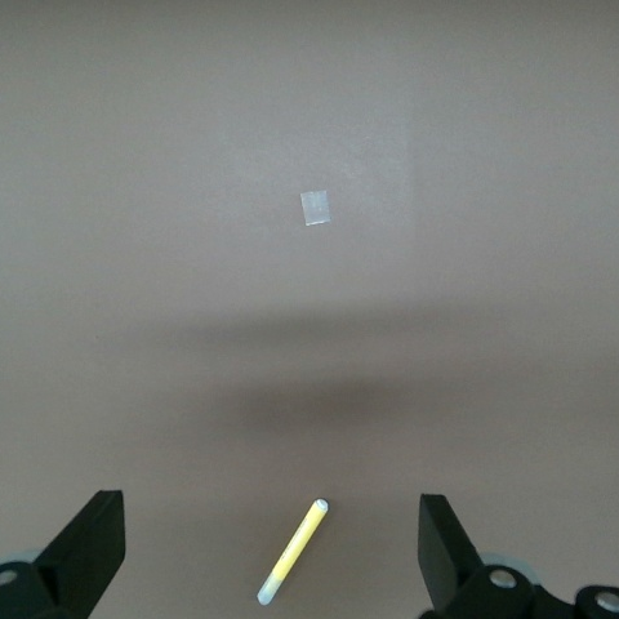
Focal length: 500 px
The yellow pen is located 14.6 in from the end effector's fingertips.
